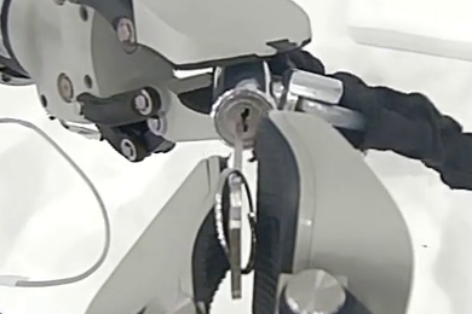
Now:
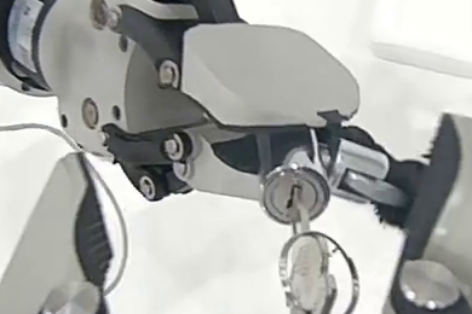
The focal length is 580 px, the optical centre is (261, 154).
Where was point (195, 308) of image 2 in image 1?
hidden
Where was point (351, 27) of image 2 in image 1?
[331, 15]
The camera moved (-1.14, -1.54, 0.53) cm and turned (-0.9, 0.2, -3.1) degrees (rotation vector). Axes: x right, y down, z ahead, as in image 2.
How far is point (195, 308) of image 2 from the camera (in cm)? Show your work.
In image 1: hidden, so can't triangulate
Depth by eye ~ 51.8 cm
